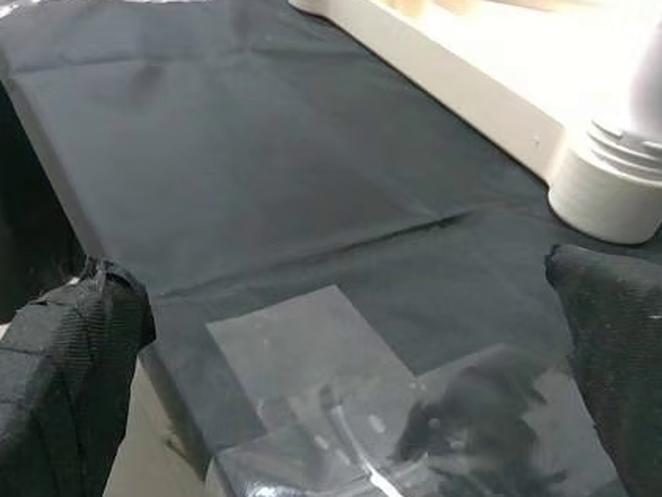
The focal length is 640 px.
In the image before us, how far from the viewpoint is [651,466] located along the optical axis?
79mm

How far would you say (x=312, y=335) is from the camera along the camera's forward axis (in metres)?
0.21

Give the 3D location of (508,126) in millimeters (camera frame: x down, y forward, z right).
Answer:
(-66, 345, 96)

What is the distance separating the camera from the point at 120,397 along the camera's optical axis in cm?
8.9

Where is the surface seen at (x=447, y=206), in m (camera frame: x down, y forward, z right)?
(-0.019, 0.293, 0.053)

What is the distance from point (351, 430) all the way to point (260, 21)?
1.122ft

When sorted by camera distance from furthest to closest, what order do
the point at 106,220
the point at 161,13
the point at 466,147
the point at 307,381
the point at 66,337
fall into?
the point at 161,13 → the point at 466,147 → the point at 106,220 → the point at 307,381 → the point at 66,337

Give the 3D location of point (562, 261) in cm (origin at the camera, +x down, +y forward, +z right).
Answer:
(0.2, 10.3, 3.7)

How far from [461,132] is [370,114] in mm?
53

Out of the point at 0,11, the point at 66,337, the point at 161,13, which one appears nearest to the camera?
the point at 66,337

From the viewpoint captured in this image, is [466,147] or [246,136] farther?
[466,147]

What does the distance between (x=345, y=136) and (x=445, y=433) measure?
179 millimetres

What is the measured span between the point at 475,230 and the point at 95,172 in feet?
0.55

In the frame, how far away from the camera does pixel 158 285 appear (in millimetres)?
220

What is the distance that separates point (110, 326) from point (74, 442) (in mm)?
16

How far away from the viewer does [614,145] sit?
0.28 meters

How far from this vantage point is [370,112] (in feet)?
1.18

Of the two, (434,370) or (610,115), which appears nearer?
(434,370)

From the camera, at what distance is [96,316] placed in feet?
0.27

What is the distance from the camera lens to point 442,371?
21.2 cm

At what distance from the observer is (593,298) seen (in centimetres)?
9.3

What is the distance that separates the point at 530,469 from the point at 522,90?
0.22 m

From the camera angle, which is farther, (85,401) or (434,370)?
(434,370)
